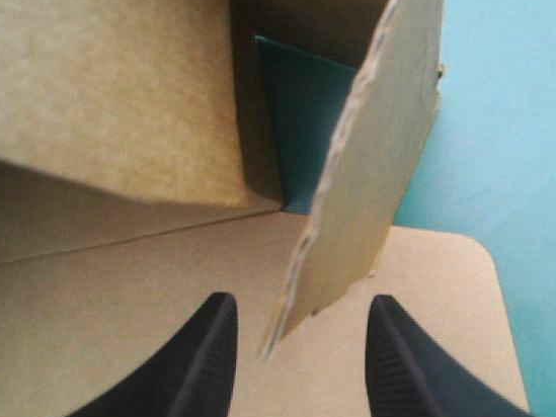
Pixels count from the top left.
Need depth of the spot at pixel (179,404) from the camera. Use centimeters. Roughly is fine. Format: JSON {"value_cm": 7}
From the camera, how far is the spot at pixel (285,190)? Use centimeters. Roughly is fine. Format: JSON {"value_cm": 27}
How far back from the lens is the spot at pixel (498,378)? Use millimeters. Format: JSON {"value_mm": 233}
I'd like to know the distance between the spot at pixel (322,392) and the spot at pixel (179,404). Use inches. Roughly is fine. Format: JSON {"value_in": 8}
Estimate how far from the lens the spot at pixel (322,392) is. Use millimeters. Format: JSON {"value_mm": 253}
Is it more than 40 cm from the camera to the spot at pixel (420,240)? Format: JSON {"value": false}
